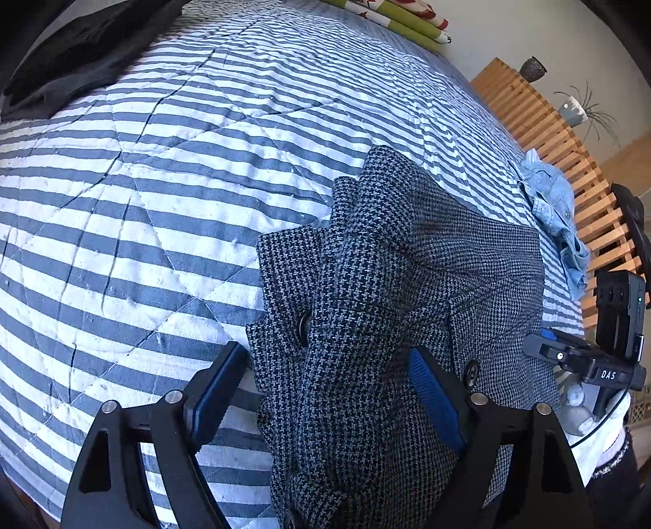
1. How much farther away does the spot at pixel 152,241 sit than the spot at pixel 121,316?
~2.1 cm
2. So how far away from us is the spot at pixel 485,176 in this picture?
~34.9 cm
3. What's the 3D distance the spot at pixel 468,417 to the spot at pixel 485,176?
~43.0 cm
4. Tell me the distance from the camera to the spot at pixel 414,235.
~13.1 cm
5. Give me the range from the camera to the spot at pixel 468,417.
~6.1 cm
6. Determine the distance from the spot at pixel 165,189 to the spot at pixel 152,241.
~4.0 cm
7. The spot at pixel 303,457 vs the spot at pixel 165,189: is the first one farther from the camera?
No
